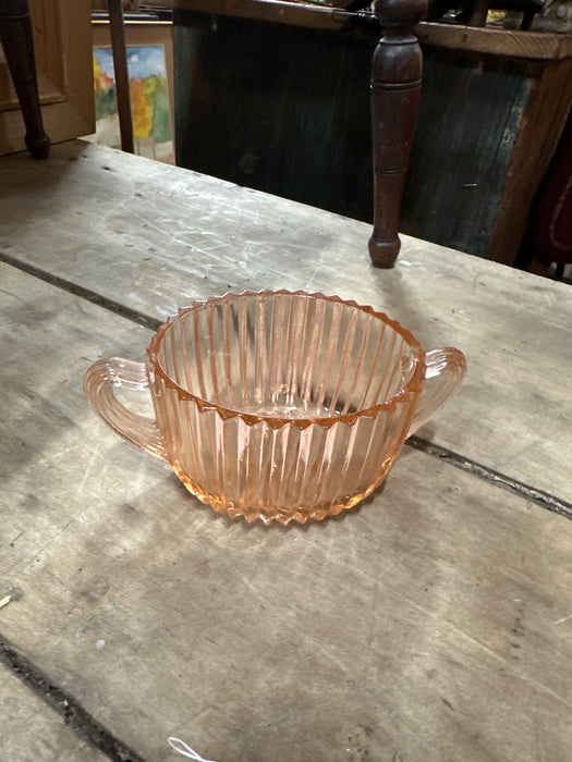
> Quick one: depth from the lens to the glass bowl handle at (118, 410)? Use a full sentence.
The camera sees the glass bowl handle at (118, 410) at a depth of 412 millimeters.
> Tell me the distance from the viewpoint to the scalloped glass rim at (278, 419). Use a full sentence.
The scalloped glass rim at (278, 419) lies at roughly 373 millimeters from the camera.
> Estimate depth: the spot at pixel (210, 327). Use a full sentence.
The range from the camera to the spot at pixel (210, 327) is 461 millimeters.
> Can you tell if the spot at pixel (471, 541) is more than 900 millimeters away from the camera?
no
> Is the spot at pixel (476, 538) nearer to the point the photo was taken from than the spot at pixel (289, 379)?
yes
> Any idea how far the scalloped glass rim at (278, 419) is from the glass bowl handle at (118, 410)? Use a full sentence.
The 3D distance between the scalloped glass rim at (278, 419) and the glass bowl handle at (118, 410) comes to 75 millimeters.
